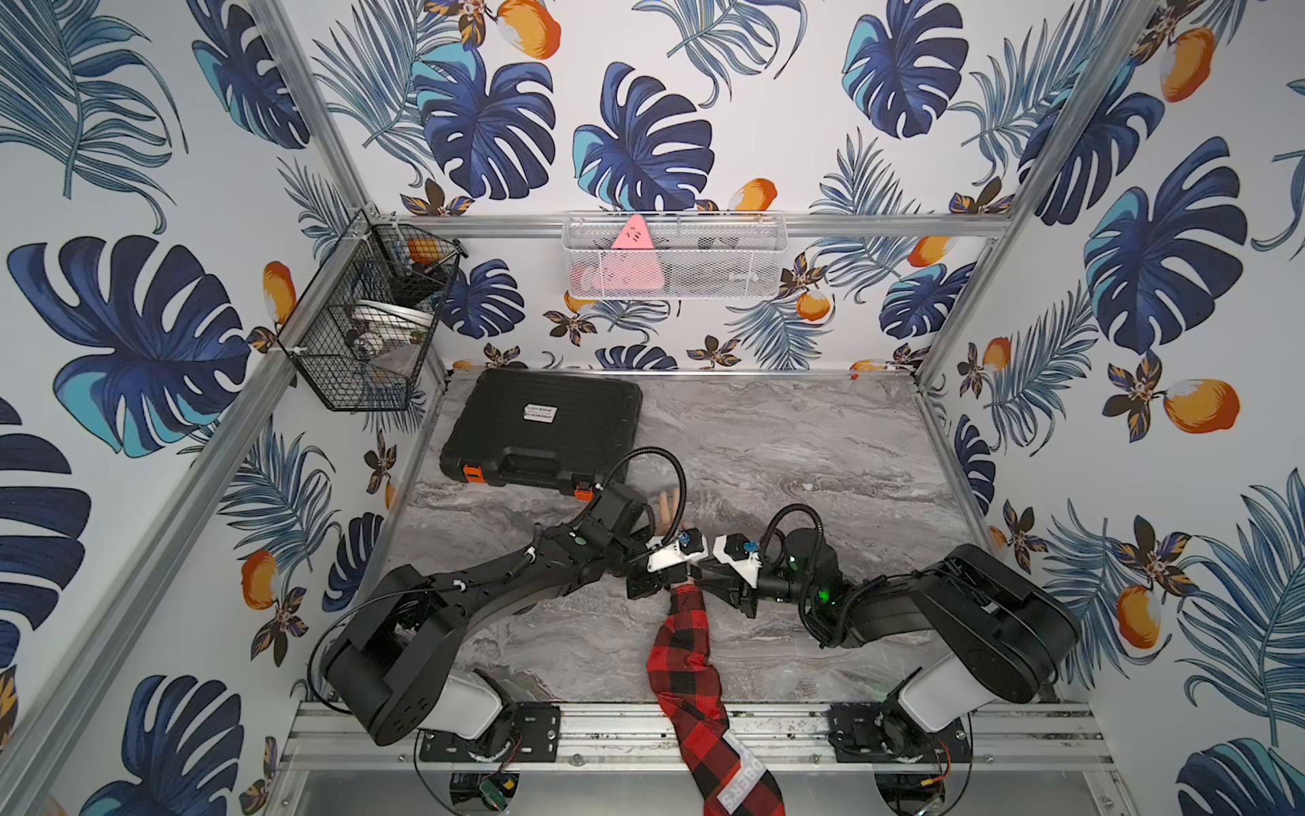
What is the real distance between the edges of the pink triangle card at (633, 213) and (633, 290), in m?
0.14
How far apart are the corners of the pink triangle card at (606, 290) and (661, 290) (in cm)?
10.0
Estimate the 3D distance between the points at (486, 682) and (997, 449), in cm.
100.8
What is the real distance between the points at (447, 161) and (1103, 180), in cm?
104.7
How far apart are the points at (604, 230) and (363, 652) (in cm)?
76.7
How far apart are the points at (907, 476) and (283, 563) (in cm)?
112.4
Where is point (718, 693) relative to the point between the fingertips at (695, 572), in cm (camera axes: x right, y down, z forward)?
2.9, 16.5, -7.1
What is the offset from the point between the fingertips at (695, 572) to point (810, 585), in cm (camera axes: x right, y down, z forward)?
15.0, -2.1, -13.5
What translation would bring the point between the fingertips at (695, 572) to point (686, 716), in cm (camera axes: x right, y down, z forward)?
-2.1, 18.9, -8.9
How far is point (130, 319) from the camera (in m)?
0.53
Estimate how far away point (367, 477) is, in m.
0.99
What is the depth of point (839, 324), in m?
1.17
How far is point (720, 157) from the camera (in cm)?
87.2
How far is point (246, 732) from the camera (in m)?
0.67
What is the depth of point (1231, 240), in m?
0.59
